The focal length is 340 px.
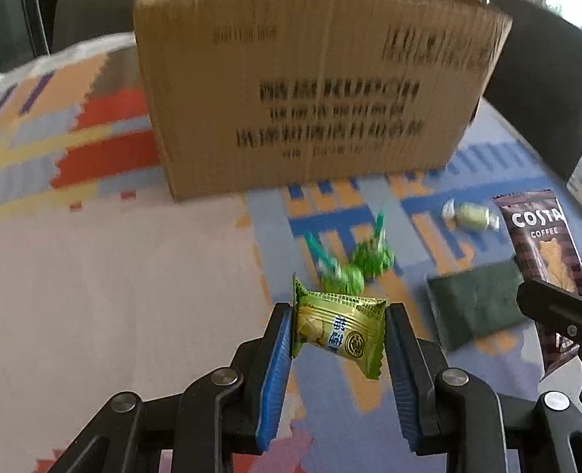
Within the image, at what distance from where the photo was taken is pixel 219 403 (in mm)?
71

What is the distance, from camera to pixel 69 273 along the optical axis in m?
0.209

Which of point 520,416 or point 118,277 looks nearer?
point 520,416

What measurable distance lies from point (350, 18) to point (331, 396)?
0.202 meters

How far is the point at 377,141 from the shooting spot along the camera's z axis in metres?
0.235

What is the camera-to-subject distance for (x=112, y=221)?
23.8 cm

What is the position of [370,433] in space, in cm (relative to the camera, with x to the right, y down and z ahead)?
(3.9, 10.5, 15.7)

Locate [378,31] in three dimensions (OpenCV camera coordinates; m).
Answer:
(0.045, -0.113, 0.160)

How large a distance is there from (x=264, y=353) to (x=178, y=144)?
158 millimetres

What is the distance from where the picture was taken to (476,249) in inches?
9.05

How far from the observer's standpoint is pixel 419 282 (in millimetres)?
213

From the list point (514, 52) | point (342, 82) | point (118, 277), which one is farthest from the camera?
point (514, 52)

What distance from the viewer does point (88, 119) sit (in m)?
0.321

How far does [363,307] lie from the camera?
117 millimetres

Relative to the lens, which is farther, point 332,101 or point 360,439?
point 332,101

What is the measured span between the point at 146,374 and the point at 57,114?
342 millimetres

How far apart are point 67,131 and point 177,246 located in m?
0.228

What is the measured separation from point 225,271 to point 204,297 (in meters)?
0.022

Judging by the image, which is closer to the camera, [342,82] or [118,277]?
[342,82]

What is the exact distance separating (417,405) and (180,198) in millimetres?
218

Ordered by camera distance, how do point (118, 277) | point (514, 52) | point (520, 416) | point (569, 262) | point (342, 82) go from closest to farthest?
1. point (520, 416)
2. point (569, 262)
3. point (342, 82)
4. point (118, 277)
5. point (514, 52)

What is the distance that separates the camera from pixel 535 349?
180 millimetres

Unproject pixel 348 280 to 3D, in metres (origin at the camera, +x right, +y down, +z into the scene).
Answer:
(0.032, 0.025, 0.189)
